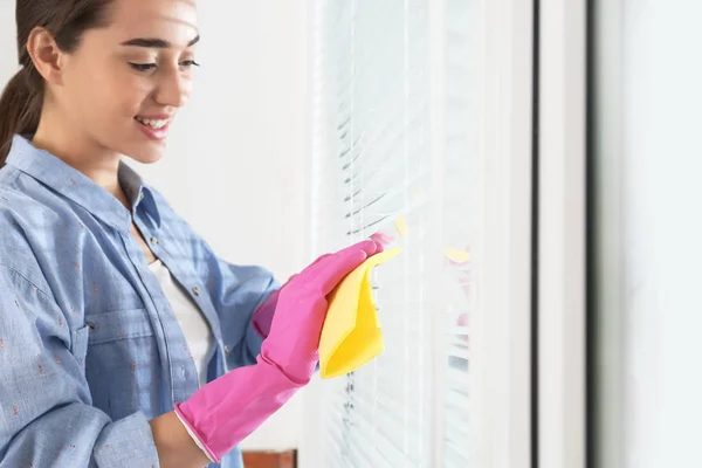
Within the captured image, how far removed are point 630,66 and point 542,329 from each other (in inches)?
7.3

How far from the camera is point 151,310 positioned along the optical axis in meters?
0.98

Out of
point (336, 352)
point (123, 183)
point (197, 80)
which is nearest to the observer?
point (336, 352)

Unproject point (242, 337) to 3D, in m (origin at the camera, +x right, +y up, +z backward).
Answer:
(-0.17, -0.16, -1.20)

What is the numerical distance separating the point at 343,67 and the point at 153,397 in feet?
2.44

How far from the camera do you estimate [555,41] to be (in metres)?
0.53

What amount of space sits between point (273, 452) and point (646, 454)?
150 cm

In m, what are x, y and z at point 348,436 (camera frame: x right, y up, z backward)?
(-0.01, -0.38, -1.43)

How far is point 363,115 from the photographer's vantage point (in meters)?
1.27

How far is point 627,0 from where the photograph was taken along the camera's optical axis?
0.48m

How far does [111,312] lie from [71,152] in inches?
9.4

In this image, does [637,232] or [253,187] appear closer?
[637,232]

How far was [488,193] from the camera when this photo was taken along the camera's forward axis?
58 cm

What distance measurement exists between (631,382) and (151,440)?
524mm

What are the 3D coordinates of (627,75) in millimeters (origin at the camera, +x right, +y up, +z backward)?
(174, 100, -485)

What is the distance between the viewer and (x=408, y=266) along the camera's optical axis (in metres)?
0.94

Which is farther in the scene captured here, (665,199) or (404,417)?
(404,417)

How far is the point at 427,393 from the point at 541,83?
396 mm

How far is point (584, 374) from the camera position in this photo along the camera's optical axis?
0.51 meters

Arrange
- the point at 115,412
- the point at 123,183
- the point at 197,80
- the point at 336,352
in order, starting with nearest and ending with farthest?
the point at 336,352 < the point at 115,412 < the point at 123,183 < the point at 197,80

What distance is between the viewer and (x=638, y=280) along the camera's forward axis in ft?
1.54

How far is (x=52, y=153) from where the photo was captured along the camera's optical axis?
103cm

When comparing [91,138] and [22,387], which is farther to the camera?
[91,138]
